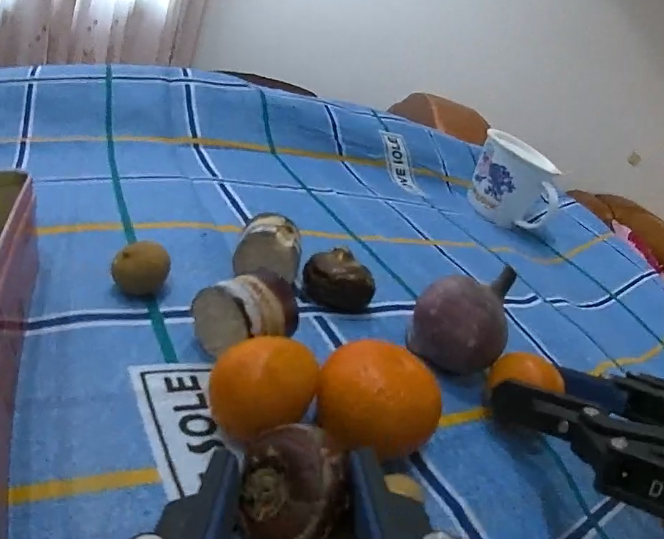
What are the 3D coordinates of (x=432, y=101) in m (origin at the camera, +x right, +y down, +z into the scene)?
(0.384, -0.648, 1.545)

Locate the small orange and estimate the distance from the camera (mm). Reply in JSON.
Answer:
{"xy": [522, 370], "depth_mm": 191}

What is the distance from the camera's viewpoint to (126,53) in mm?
1693

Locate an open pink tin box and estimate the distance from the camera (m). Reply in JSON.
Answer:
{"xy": [3, 322], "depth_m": 0.115}

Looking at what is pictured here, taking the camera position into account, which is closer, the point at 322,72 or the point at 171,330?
the point at 171,330

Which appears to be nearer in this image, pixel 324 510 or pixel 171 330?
pixel 324 510

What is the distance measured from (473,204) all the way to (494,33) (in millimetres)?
2302

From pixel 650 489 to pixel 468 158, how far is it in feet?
1.763

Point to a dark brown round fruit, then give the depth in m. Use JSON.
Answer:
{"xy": [294, 507], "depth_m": 0.098}

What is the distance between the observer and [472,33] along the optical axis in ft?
7.280

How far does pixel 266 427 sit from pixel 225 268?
0.116m

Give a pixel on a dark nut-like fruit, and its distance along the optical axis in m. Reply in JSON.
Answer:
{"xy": [338, 279], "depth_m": 0.222}

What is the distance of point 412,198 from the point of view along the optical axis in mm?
451

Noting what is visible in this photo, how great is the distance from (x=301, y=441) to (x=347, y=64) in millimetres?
2593

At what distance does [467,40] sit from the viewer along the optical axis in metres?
2.243

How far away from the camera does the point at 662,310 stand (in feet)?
1.317

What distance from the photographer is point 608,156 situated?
8.129 ft

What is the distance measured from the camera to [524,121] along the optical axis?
2.441m

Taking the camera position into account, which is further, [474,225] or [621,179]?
[621,179]

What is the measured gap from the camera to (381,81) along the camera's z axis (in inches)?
94.86

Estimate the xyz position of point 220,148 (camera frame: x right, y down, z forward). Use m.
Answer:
(-0.100, -0.115, 0.387)
